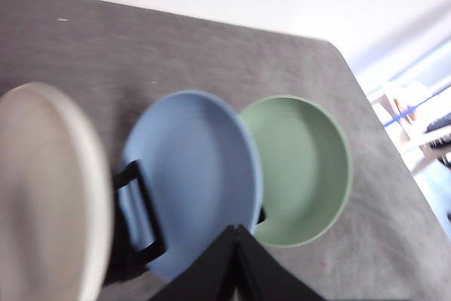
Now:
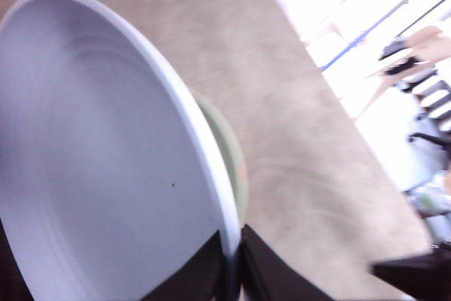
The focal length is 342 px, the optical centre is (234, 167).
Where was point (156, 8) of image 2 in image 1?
[258, 58]
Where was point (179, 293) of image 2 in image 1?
on the gripper
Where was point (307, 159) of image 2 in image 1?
[370, 196]
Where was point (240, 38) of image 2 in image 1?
[318, 90]
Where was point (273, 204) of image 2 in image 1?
[341, 226]
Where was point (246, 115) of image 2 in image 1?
hidden
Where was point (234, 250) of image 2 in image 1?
moved
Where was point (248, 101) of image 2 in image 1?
hidden
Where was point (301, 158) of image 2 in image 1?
[364, 194]
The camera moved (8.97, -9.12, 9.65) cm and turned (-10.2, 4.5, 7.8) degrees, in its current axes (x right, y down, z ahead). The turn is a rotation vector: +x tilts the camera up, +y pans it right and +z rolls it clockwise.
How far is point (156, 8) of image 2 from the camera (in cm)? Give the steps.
Same point in image 1: (258, 58)
Lens distortion: small
Corrected for the turn = (258, 58) rotated by (10.2, -4.5, -7.8) degrees = (211, -14)
Shift in x = 211 - 156 = 55 px
Pixels from centre = 211 - 234 = -23 px
Depth = (focal length * move right - pixels from centre * move ahead) / shift = (342 * 8.97 - (-23) * 9.65) / 55 = (3067.74 - (-221.95)) / 55 = 3289.69 / 55 = 59.8 cm
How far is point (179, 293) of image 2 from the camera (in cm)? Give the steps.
Same point in image 1: it moves with the camera, so can't triangulate
Estimated depth: about 8.3 cm
